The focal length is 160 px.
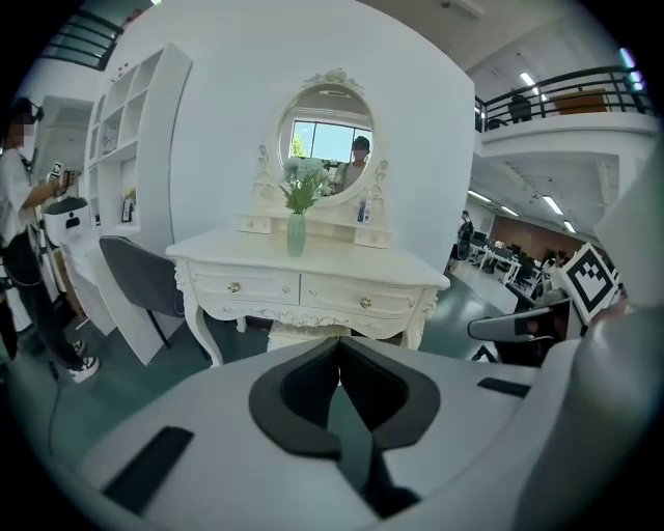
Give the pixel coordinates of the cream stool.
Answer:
[306, 335]

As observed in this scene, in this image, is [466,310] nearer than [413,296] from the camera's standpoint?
No

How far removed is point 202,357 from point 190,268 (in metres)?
0.757

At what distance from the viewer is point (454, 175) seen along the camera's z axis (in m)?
0.720

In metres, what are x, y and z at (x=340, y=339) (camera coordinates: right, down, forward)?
(0.005, 0.051, 0.099)

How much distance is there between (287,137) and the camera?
624mm

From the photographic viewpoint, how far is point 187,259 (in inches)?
15.57

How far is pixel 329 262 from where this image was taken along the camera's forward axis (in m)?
0.468

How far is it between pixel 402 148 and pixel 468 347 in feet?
5.610

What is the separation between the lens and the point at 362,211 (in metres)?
0.662

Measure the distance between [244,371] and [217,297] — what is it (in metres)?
0.518

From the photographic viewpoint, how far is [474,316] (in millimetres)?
1526

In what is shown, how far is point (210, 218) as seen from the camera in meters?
0.736

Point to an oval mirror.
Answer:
(326, 136)

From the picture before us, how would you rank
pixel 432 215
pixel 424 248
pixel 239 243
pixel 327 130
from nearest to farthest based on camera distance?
pixel 239 243 → pixel 327 130 → pixel 432 215 → pixel 424 248

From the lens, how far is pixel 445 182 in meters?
0.733

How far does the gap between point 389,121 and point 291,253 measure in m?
0.803

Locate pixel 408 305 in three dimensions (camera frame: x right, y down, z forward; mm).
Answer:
(244, 137, 472)

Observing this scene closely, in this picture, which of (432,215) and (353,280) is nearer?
(353,280)
